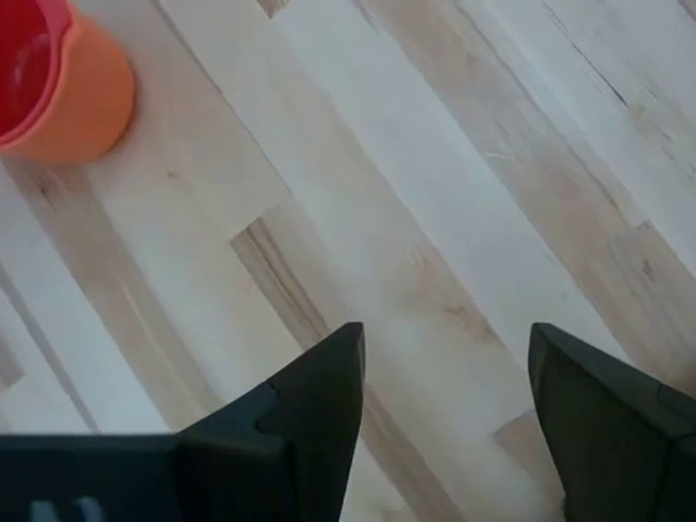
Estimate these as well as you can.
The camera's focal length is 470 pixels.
how far ahead of the gripper tips is the orange cup at column 58, row 89 along its axis
0.129 meters
left or right of the jaws: the orange cup at column 58, row 89
Left
What's the image-vertical offset of the orange cup at column 58, row 89 from the gripper's line in the wrist camera?
Up: 0.056 meters
